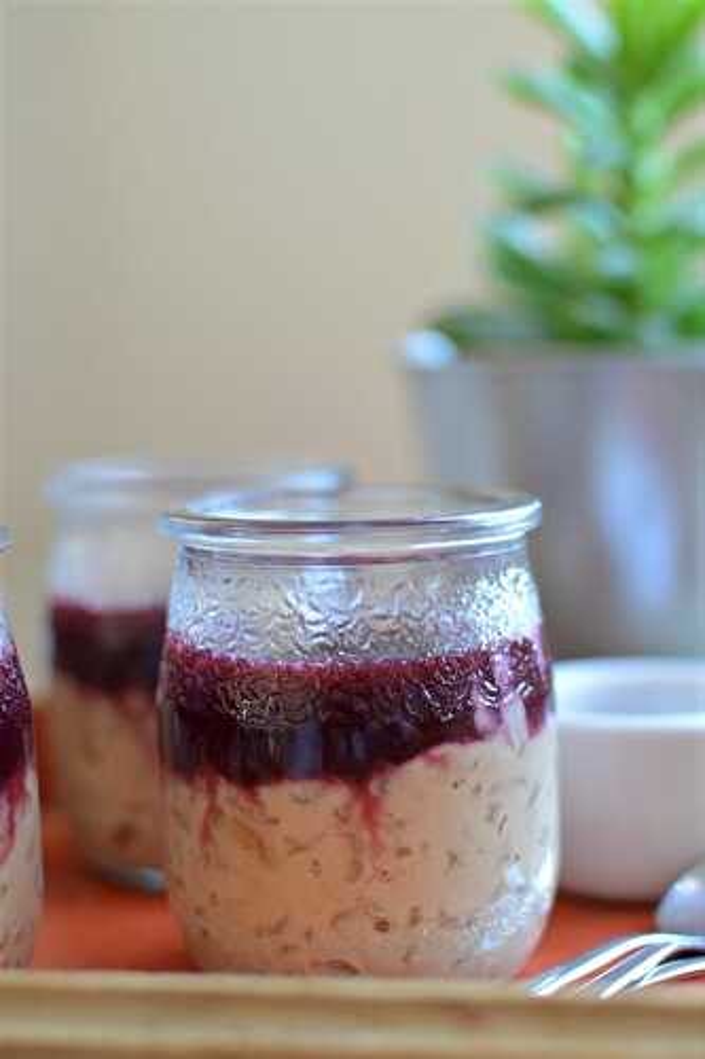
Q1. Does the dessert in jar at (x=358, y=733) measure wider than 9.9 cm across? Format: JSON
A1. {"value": false}

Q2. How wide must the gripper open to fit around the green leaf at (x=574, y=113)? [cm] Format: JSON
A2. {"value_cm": 1.1}

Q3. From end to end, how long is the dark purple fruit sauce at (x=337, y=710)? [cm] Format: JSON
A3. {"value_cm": 6.4}

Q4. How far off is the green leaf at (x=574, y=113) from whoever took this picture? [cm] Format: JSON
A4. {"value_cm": 56.7}

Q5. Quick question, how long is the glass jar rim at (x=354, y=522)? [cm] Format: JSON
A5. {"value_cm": 6.4}

